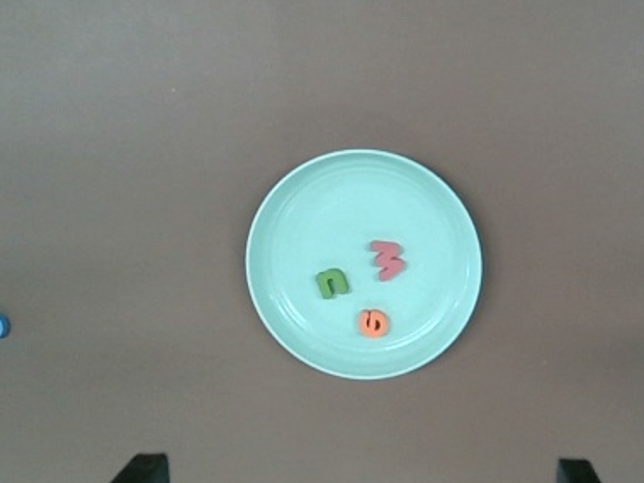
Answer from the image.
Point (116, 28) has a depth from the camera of fifty-seven centimetres.
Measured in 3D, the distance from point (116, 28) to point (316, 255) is twenty-five centimetres.
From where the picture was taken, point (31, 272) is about sixty-four centimetres away.
